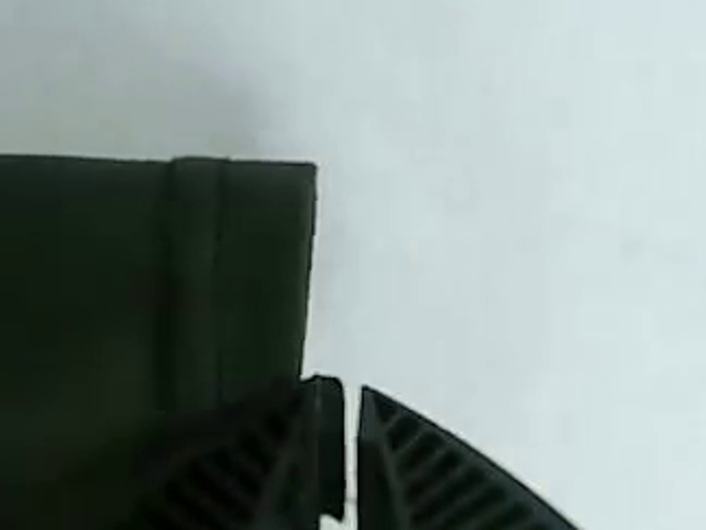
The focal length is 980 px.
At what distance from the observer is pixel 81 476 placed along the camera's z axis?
0.133 metres

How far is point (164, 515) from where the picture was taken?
0.105 metres

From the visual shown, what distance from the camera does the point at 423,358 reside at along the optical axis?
153 mm

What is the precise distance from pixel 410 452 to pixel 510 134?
0.057 m

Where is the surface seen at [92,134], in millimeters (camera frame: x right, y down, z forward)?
(-39, -20, 149)

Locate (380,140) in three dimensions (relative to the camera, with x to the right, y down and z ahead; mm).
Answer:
(4, -19, 150)

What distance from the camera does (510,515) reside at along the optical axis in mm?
104

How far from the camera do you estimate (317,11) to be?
0.148m

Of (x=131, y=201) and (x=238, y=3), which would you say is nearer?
(x=131, y=201)

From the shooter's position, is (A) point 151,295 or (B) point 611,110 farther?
(B) point 611,110

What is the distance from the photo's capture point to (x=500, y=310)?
0.153 meters

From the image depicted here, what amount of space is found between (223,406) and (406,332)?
1.40 inches

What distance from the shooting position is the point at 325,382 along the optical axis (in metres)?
0.131

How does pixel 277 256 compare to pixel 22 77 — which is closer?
pixel 277 256

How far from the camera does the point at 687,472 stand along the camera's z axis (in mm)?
156

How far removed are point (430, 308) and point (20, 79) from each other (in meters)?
0.070

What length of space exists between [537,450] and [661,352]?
0.025 meters

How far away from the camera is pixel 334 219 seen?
0.151 meters

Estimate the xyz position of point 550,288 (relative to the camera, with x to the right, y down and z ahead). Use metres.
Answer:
(0.031, 0.004, 0.153)

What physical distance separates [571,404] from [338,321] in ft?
0.129

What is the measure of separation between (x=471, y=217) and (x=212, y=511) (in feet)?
0.218
